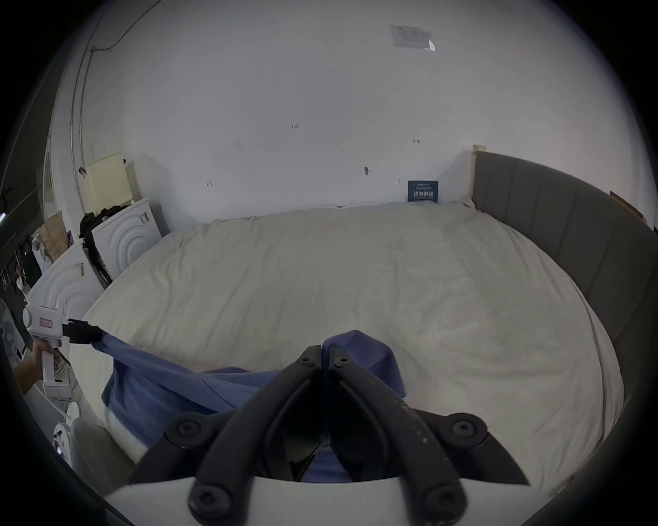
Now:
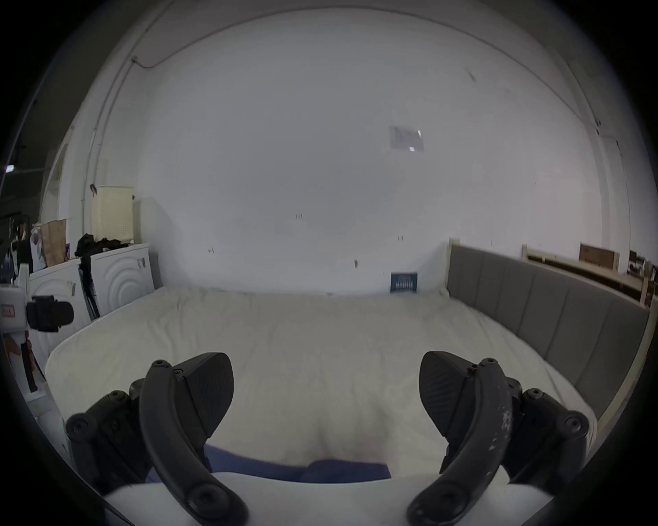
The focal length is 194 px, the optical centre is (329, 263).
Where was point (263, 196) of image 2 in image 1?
[253, 114]
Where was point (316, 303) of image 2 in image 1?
[323, 216]
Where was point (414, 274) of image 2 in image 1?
[435, 183]
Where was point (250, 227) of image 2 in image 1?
[244, 148]
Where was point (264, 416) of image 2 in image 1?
[248, 348]
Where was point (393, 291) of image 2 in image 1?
[411, 200]
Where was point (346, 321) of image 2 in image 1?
[355, 232]
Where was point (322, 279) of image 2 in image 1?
[329, 191]
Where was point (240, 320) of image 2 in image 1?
[239, 244]
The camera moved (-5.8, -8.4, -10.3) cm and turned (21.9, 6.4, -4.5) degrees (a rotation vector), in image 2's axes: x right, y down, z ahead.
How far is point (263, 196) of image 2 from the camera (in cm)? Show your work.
Match in image 1: (253, 114)
Lens distortion: too large to triangulate
Depth by eye ≈ 110.3 cm
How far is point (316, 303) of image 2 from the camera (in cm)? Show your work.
Match in image 1: (323, 216)
Lens distortion: small
Without the rotation = (323, 216) rotated by (-21.9, -6.4, 4.5) degrees = (302, 290)
Shift in x = 302 − 316 = -14 px
Pixels from centre = 302 − 329 = -27 px
Depth = (focal length × move right − pixels from centre × move ahead) ÷ shift = (194 × (-5.8) − (-27) × (-10.3)) ÷ (-14) = (-1125.2 − 278.1) ÷ (-14) = -1403.3 ÷ (-14) = 100.2 cm
